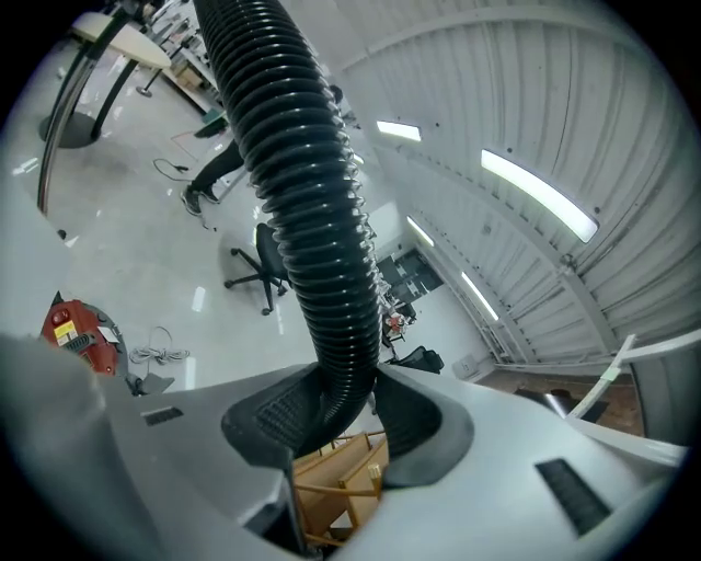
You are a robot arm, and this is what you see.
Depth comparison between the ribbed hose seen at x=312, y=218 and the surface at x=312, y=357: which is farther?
surface at x=312, y=357

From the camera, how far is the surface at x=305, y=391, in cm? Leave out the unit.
7.8

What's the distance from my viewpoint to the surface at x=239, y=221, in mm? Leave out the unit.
1625

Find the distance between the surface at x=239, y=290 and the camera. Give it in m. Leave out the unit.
1.205

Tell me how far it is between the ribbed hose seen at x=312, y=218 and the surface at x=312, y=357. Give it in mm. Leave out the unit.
1745

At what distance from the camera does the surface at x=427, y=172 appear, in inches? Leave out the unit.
98.3

